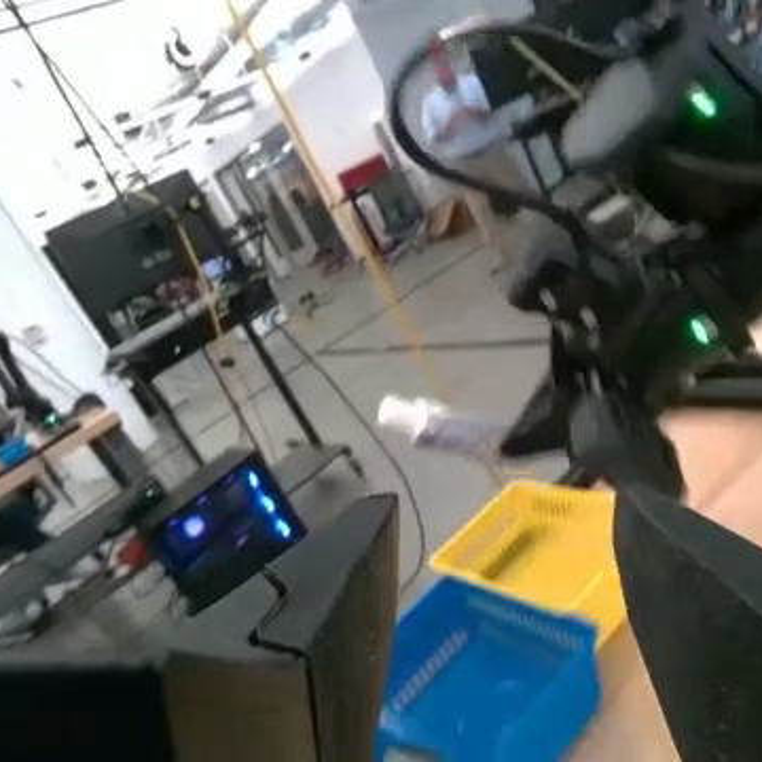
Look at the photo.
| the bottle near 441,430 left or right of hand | left |
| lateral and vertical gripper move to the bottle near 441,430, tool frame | left by 1.0 cm and down by 9.7 cm |
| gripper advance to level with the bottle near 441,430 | 25.2 cm |
